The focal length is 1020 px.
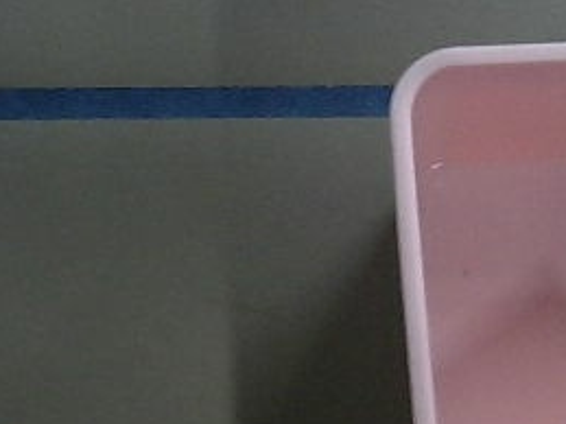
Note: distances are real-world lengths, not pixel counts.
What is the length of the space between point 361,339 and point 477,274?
1.63 inches

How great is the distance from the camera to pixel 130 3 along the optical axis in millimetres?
331

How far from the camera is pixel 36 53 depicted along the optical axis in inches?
13.05

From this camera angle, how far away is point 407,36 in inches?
12.74

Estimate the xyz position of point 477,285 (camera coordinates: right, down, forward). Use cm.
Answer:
(6.1, 2.3, 31.3)

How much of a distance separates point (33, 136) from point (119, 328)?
0.066 m

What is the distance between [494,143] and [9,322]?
0.159 meters

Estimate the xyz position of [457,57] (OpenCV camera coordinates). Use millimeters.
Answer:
(38, -33, 216)

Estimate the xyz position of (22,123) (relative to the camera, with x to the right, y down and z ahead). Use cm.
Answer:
(-8.1, -2.8, 33.0)

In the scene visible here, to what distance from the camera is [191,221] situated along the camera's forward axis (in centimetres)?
32.3

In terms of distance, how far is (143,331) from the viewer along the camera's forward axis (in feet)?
1.052

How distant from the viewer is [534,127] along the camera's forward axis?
0.907ft

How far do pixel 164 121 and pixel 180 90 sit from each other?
0.011 m

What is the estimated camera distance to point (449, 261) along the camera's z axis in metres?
0.314

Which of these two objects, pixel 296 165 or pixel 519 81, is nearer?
pixel 519 81

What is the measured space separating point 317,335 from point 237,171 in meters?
0.057

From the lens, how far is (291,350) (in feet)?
1.037

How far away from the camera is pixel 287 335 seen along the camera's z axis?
31.7 centimetres

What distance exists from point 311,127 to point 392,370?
0.263 ft

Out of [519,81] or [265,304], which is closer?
[519,81]
